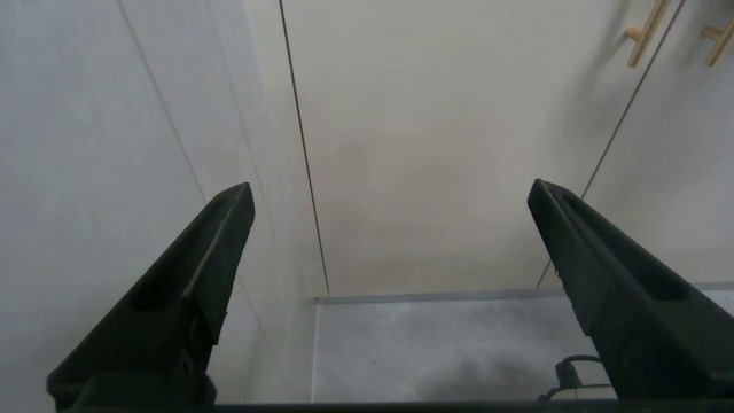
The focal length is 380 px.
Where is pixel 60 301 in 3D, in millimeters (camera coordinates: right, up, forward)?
(-114, -34, 138)

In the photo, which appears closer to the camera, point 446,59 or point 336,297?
point 446,59

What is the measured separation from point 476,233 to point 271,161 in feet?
1.161

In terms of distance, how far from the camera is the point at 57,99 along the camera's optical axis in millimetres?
131

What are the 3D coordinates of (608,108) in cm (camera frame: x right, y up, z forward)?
(29.2, 12.2, 44.5)

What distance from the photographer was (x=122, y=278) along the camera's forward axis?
163 mm

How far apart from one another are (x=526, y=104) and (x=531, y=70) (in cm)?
4.3

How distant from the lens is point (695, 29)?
1.248 ft

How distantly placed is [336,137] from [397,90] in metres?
0.095

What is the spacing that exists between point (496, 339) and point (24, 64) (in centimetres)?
77.3

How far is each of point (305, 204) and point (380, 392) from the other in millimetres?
372

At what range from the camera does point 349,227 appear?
23.00 inches

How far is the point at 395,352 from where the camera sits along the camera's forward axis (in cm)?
70.8

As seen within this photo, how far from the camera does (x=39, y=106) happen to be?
124 mm

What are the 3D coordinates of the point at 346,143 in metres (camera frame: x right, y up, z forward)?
(-0.024, 0.083, 0.470)

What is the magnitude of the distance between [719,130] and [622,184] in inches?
4.78

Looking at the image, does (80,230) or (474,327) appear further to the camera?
(474,327)

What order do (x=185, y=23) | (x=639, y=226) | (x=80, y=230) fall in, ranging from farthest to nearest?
(x=639, y=226), (x=185, y=23), (x=80, y=230)

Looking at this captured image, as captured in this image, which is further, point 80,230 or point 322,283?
point 322,283

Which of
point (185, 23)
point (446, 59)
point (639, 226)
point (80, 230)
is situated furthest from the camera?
point (639, 226)

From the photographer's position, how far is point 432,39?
1.244ft

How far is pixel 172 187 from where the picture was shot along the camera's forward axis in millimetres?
204

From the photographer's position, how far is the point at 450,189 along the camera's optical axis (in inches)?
20.97
